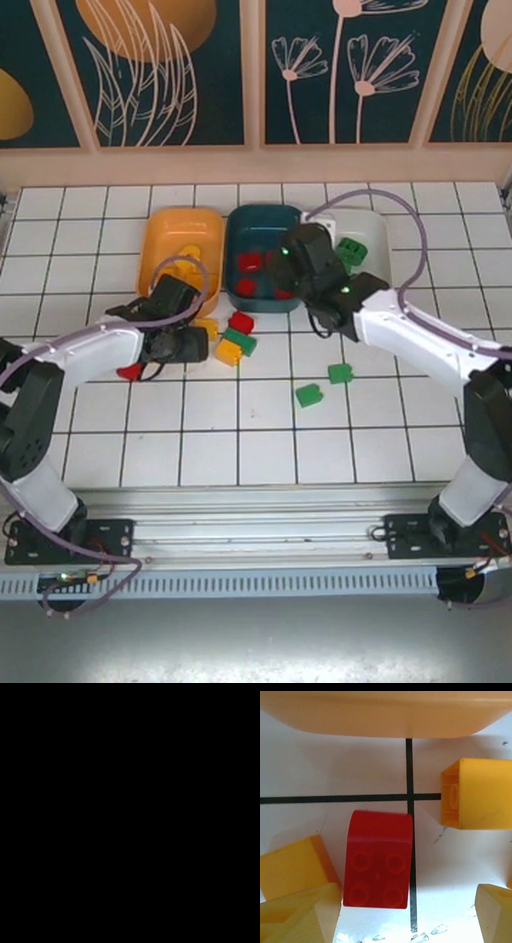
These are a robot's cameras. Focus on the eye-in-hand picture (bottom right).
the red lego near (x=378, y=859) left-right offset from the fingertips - 1.4 centimeters to the left.
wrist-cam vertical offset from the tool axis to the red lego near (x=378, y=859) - 1.0 centimeters up.
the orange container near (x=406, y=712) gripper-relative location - 0.1 centimeters to the left, 7.3 centimeters up and 1.3 centimeters forward.
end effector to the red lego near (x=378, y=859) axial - 1.2 centimeters.
